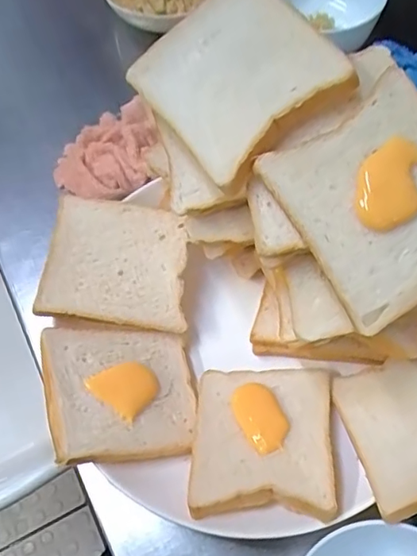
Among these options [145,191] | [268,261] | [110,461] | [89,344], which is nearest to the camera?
[268,261]

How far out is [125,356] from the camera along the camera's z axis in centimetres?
34.4

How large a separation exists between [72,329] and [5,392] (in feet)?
1.968

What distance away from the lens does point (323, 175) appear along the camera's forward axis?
0.824ft

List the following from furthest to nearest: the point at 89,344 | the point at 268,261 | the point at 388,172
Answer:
the point at 89,344
the point at 268,261
the point at 388,172

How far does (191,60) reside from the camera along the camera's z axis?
28.0 centimetres

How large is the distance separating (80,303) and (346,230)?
18.0 cm

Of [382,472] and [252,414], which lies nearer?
[382,472]

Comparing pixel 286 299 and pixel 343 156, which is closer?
pixel 343 156

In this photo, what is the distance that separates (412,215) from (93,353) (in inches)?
8.04

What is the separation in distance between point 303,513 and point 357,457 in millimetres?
45

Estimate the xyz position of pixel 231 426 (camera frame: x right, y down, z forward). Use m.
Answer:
(0.014, 0.090, 0.319)

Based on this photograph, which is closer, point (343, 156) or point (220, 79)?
point (343, 156)

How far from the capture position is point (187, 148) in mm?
273

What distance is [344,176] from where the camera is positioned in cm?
24.9

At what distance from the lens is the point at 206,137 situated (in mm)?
265

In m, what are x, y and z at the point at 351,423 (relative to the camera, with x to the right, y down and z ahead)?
(0.087, 0.088, 0.316)

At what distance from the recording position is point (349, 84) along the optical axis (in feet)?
0.820

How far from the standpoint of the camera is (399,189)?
9.59 inches

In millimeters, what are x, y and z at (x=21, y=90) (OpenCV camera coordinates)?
(-230, -229, 675)

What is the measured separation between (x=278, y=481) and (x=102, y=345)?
137mm

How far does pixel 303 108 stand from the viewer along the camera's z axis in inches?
9.97

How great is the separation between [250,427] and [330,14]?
37.6 centimetres
